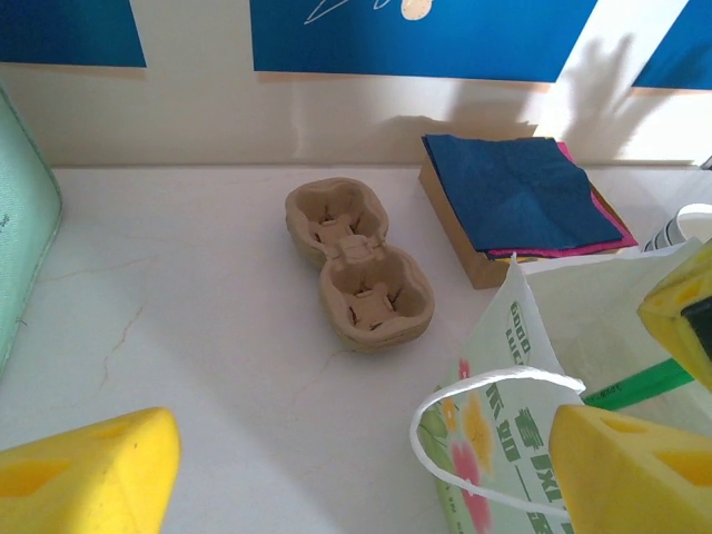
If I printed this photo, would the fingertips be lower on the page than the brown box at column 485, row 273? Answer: yes
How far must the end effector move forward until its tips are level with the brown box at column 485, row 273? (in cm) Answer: 38.9 cm
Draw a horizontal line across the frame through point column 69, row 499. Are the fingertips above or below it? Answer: above
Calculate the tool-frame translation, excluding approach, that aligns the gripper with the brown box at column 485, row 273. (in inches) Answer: 5.7 in to the right; 6.2 in down
